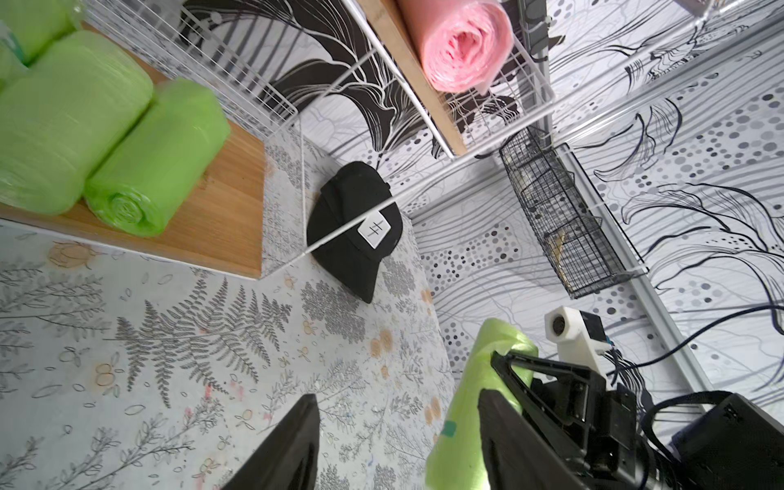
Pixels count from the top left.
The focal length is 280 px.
If I'm facing the camera, should I look to my right or left of the outer green roll at column 140, row 186 to find the black cap at column 349, row 256?
Answer:
left
Suppose the robot is aiming for the outer green roll at column 140, row 186 but is positioned above the black cap at column 349, row 256 by mistake. To fix this, should it move right or left?
Answer:
left
Would `dist(the outer green roll at column 140, row 186) > dist(the black cap at column 349, row 256)` evaluate to true, with dist measured from the camera?
Answer:
no
